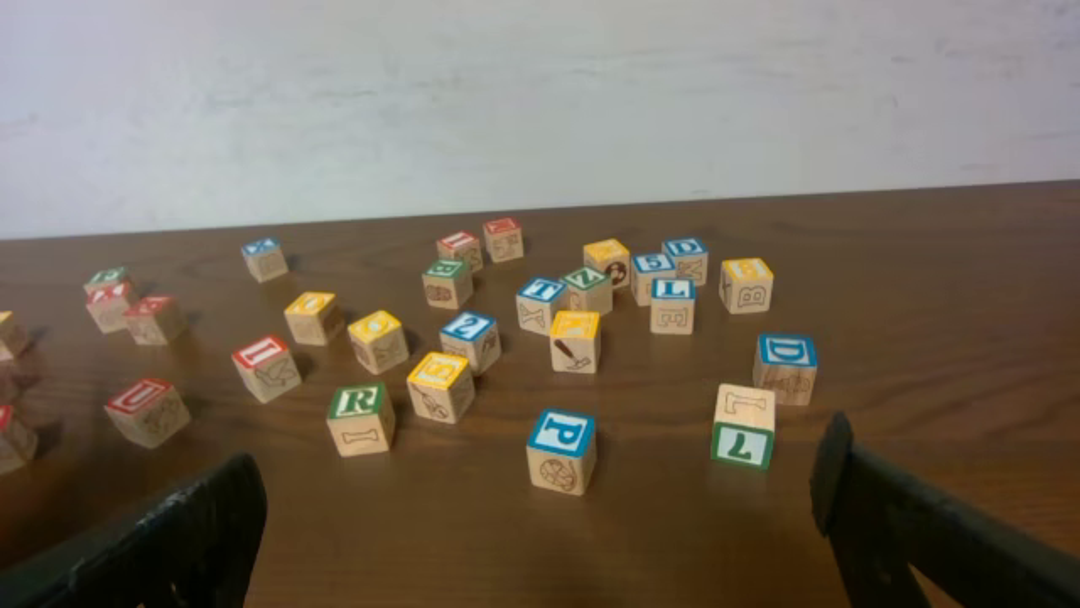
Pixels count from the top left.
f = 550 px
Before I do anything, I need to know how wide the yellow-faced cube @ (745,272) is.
36 mm

